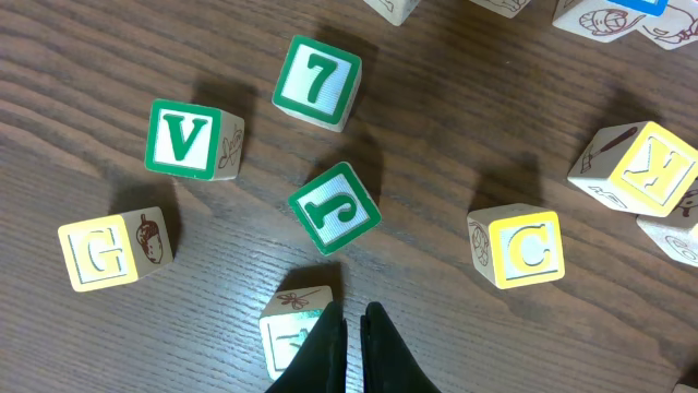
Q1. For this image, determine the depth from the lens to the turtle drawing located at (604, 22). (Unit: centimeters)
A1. The camera is 15.4 cm from the turtle drawing located at (604, 22).

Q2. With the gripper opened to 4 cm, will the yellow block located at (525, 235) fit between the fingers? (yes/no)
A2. yes

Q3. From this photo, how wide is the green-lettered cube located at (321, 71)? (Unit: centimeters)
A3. The green-lettered cube located at (321, 71): about 3.2 cm.

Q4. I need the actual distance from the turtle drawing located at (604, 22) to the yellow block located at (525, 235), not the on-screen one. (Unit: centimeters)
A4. Close to 10.0 cm.

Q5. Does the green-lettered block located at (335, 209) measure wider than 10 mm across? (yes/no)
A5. yes

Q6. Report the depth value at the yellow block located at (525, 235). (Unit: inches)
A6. I'd say 5.8 in.

